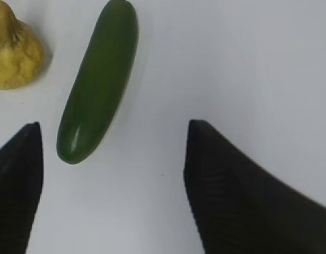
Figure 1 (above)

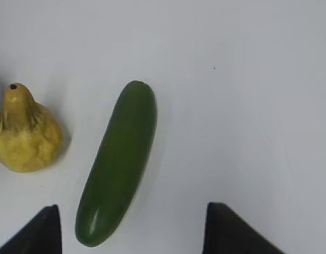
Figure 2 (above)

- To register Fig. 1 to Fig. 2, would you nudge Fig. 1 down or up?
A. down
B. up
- A
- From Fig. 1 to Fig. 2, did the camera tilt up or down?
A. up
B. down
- A
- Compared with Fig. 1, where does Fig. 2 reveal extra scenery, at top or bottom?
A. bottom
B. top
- B
